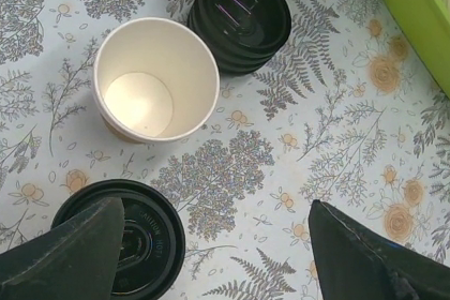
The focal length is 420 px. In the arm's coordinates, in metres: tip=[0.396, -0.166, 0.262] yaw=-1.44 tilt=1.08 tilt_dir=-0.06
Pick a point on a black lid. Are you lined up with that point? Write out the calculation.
Black lid: at (153, 246)
Where the gripper would land, going straight down: (147, 218)
Offset right in the picture ~ 0.005 m
Offset up in the picture ~ -0.019 m
Picture right, in the arm's axes = (cos(yaw), sin(yaw)) = (cos(-1.44), sin(-1.44)) = (0.130, -0.991)
Picture up, in the arm's axes = (-sin(yaw), cos(yaw)) = (0.991, 0.130)
Move = offset right * picture right + offset up * picture up = 0.005 * (0.130, -0.991) + (-0.019) * (0.991, 0.130) = (-0.018, -0.007) m
Target = tip + move = (0.396, -0.166) + (-0.018, -0.007) = (0.378, -0.173) m
Length of the move = sqrt((-0.018)**2 + (-0.007)**2) = 0.019 m
Lined up (within 0.02 m)? 0.019 < 0.02, so yes
